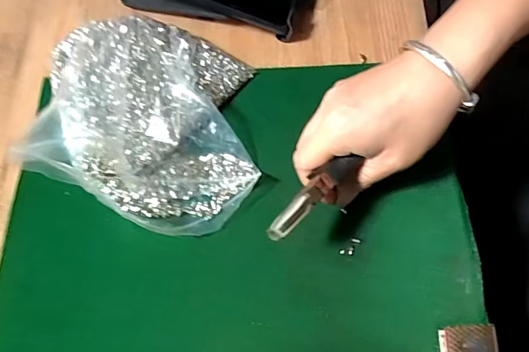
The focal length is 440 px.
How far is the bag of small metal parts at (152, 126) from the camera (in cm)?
31.6
